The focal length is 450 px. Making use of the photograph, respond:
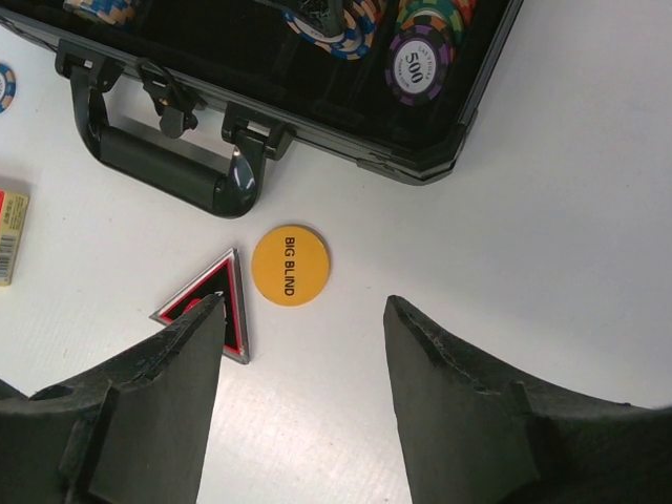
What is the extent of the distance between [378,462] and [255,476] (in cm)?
7.4

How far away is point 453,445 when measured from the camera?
0.270 feet

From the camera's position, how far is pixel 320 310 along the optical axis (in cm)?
26.6

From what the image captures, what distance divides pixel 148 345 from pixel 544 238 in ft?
0.710

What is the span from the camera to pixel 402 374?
0.123 m

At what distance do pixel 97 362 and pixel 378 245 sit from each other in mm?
200

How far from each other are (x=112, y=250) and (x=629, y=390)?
1.021 ft

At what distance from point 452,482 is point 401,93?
0.213 metres

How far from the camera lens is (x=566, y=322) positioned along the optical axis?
24.3 centimetres

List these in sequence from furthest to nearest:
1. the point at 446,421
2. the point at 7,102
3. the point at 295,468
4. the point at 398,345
the point at 7,102, the point at 295,468, the point at 398,345, the point at 446,421

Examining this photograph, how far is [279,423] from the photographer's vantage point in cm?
26.6

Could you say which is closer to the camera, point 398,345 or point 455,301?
point 398,345

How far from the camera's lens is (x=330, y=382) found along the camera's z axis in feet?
0.860

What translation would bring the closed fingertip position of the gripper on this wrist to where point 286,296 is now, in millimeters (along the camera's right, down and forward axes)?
(-19, 9, 118)

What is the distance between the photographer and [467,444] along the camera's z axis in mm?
75

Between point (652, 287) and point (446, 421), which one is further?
point (652, 287)

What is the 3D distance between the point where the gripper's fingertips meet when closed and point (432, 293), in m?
0.124

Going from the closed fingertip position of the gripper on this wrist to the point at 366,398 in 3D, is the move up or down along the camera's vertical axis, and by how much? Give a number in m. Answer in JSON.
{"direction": "down", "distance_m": 0.066}

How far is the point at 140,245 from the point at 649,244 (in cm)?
29.3

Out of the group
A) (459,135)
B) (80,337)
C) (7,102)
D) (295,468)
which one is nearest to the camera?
(459,135)

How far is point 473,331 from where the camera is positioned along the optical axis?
0.251 metres

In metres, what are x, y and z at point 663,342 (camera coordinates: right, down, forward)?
(0.163, 0.045, 0.234)

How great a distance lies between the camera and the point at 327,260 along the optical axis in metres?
0.265

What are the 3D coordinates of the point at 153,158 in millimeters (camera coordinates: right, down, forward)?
(-111, -57, 270)

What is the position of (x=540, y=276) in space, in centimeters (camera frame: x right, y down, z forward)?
(10.8, 1.3, 24.7)

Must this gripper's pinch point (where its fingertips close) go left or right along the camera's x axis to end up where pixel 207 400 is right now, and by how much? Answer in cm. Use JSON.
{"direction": "left", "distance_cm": 2.4}

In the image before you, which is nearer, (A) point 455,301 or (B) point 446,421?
(B) point 446,421
